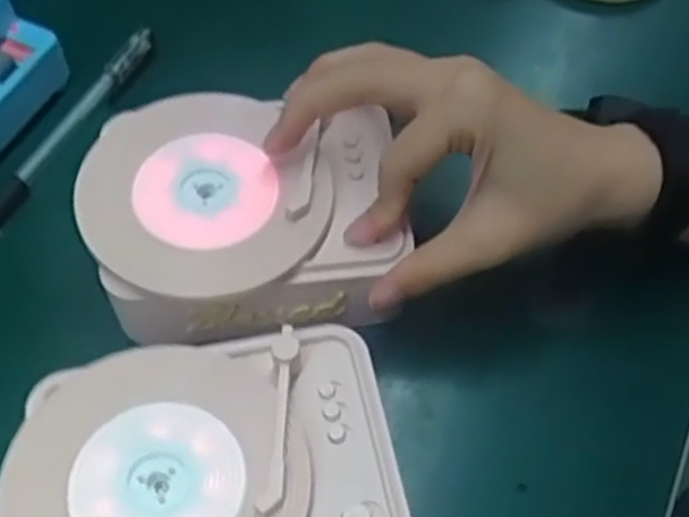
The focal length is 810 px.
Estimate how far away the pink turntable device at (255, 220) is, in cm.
34.9
